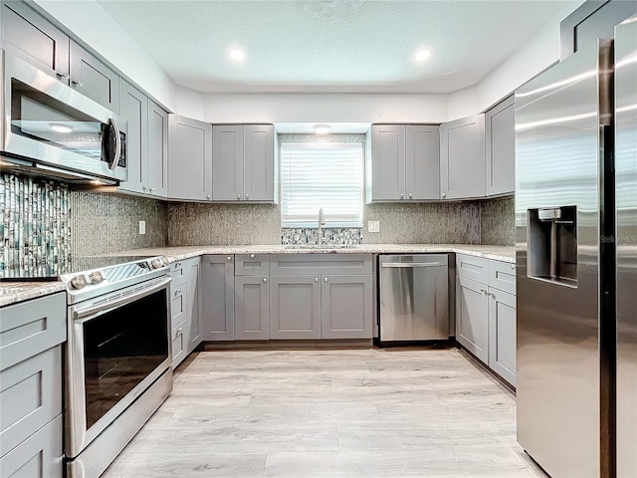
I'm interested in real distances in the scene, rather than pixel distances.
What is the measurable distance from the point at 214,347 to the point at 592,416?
109 inches

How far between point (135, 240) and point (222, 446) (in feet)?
6.82

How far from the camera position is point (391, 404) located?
7.02ft

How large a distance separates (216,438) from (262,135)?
2.67m

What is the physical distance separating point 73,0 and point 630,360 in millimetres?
3006

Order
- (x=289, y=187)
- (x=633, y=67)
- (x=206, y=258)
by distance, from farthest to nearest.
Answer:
(x=289, y=187) → (x=206, y=258) → (x=633, y=67)

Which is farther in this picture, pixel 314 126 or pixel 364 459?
pixel 314 126

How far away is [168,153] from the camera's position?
3.22 m

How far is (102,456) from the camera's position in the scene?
5.00ft

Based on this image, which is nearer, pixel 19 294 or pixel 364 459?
pixel 19 294

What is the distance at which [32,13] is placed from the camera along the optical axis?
5.41 feet

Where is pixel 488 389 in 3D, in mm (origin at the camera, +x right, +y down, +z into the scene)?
(1142, 1015, 2342)

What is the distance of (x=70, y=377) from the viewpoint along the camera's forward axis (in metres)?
1.36

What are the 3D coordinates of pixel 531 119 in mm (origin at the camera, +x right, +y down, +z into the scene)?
(934, -524, 1521)

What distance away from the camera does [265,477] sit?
1.52 metres

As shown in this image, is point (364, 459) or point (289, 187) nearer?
point (364, 459)

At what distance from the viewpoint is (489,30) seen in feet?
8.06

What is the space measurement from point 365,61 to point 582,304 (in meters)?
2.42

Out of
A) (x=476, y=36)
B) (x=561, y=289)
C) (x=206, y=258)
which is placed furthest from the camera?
(x=206, y=258)

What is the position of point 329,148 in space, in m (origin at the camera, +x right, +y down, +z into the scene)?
(0.13, -1.01, 3.91)

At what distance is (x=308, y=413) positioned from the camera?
2.04 m

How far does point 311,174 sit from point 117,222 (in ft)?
6.49

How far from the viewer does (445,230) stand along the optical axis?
3834mm
